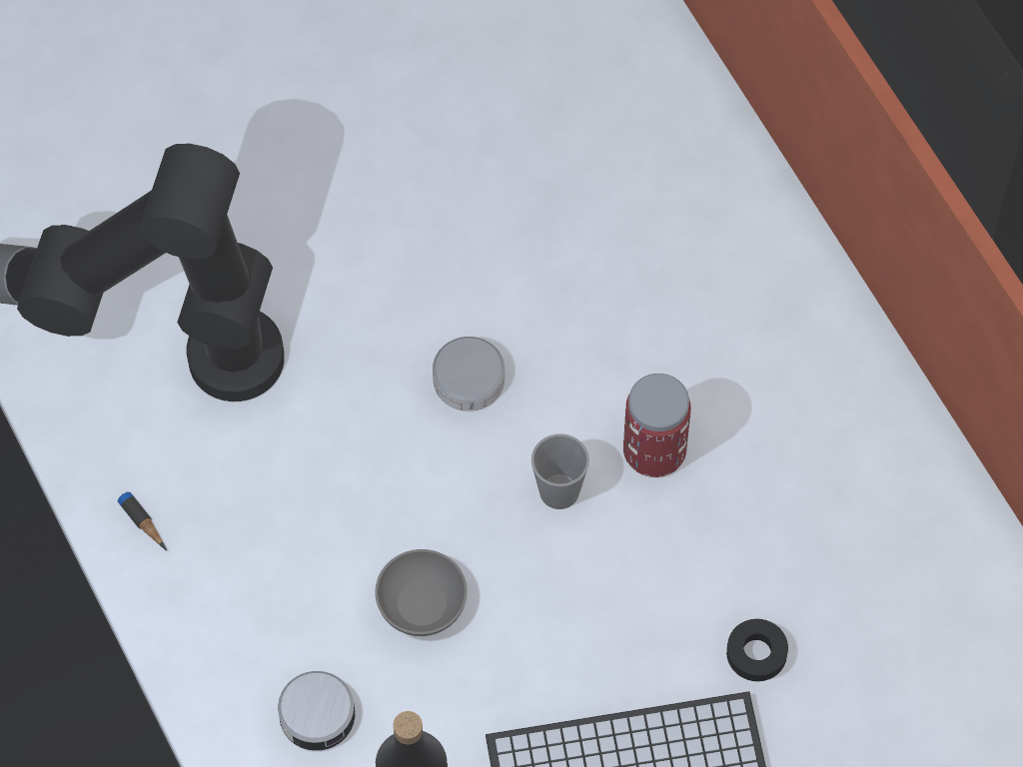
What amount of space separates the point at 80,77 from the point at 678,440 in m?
0.911

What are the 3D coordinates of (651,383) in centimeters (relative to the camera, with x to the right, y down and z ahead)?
(15.9, -0.1, 365.0)

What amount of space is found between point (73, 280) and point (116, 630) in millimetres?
413

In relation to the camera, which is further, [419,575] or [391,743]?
[419,575]

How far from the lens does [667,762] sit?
357.3 centimetres

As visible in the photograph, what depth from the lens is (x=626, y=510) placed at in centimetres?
372.8

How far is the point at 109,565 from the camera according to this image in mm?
3700

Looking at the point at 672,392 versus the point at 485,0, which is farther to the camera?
the point at 485,0

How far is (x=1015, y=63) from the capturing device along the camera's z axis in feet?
13.948

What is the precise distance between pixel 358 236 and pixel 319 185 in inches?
3.40

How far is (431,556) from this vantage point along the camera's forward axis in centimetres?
367.2

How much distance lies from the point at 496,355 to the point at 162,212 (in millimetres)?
516

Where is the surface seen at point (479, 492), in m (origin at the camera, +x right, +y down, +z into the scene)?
(-0.038, 0.127, 3.739)

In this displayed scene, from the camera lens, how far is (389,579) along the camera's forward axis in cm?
367.0

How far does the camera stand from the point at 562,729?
359.0 centimetres

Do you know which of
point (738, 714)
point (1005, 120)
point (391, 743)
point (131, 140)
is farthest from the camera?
point (1005, 120)

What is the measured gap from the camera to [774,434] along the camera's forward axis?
377.1 cm
